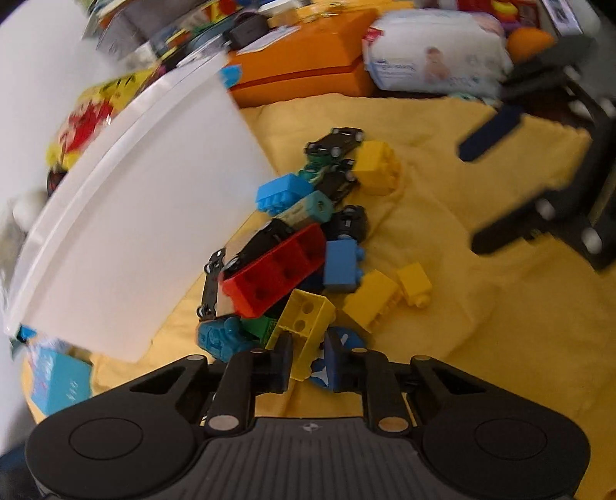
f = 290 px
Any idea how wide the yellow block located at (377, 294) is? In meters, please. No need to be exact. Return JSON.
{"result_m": 0.02}

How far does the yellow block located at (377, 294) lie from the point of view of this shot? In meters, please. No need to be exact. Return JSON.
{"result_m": 0.16}

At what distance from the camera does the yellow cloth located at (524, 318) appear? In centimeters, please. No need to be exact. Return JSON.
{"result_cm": 13}

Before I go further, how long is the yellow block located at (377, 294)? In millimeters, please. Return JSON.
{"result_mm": 31}

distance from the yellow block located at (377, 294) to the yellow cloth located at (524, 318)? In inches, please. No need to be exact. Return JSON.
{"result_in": 4}

